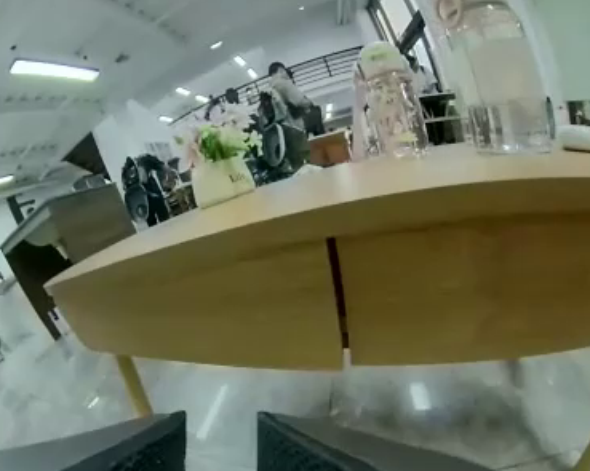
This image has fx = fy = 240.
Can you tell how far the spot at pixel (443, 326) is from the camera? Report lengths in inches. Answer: I'd say 5.9 inches.
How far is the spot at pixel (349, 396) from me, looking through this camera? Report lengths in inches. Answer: Maybe 18.1 inches.
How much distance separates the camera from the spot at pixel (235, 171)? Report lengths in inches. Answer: Its depth is about 18.2 inches.
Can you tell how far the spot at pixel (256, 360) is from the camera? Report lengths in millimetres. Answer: Roughly 183 millimetres.
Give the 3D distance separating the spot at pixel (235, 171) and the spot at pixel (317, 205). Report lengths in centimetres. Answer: Estimated: 37.5 centimetres.
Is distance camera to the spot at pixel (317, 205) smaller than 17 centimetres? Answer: yes
